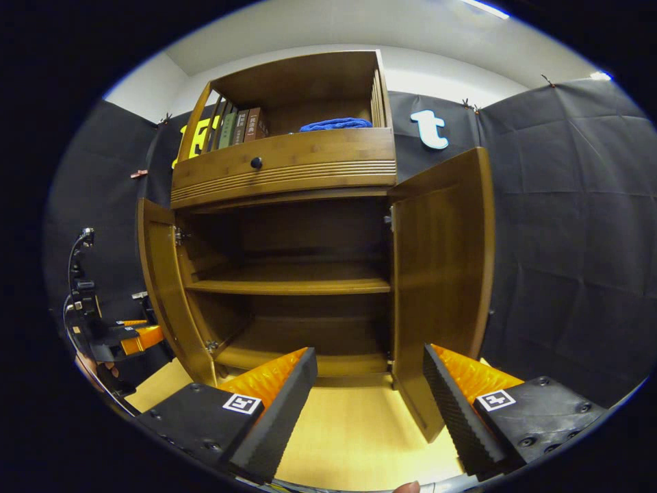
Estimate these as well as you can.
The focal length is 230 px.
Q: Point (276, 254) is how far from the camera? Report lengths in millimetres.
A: 817 mm
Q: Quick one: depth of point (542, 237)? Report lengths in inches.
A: 23.0 in
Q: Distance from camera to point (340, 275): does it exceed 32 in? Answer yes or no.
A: no
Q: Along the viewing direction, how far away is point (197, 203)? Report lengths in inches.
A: 17.1 in
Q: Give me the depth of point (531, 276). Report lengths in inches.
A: 25.3 in
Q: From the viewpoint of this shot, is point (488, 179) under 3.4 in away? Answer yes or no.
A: no
